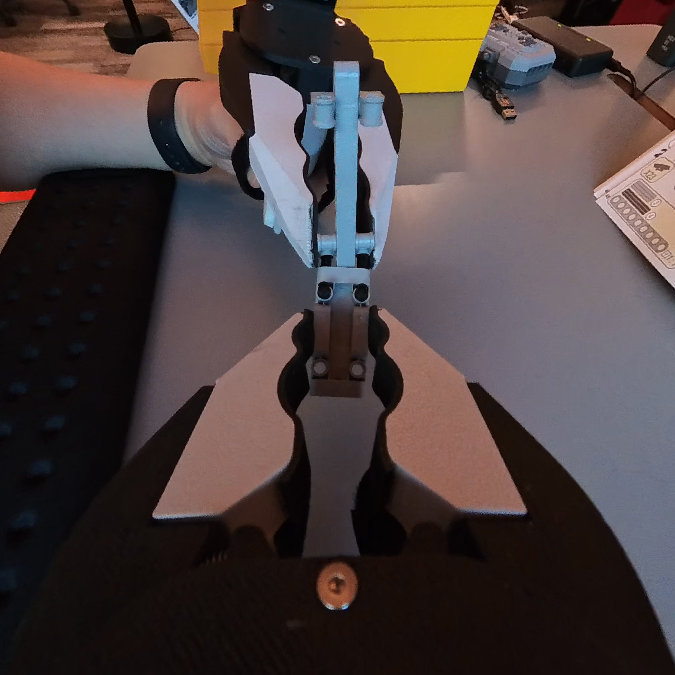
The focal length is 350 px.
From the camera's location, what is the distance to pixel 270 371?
9.9cm

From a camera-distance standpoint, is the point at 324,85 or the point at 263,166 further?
the point at 324,85

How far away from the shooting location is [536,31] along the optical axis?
1.473 ft

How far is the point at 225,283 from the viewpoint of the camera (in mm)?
250

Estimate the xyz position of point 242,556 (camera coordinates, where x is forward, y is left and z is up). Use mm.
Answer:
(57, 15, -36)

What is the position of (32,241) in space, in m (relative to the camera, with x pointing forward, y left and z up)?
(0.240, 0.205, 0.065)

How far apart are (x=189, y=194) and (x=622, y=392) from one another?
0.348 meters

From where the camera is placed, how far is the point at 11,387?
0.597 feet

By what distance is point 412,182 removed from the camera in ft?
1.032

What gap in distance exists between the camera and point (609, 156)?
336mm

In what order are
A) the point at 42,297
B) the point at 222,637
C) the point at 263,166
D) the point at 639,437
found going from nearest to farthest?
the point at 222,637 → the point at 263,166 → the point at 639,437 → the point at 42,297

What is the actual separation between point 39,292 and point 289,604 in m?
0.250

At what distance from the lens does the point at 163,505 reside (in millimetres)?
65

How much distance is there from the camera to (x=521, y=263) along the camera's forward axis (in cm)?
26.1

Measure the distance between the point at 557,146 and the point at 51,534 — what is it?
0.477 m

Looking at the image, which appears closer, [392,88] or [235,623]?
[235,623]

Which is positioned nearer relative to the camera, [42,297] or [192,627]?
[192,627]

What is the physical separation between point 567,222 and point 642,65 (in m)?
0.362

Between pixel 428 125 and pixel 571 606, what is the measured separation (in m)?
0.415

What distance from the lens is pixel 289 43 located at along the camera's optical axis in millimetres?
184

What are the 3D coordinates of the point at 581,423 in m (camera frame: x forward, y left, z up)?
(0.194, -0.138, -0.049)

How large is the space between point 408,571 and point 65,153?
351mm

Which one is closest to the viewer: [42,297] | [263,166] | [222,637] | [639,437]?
[222,637]
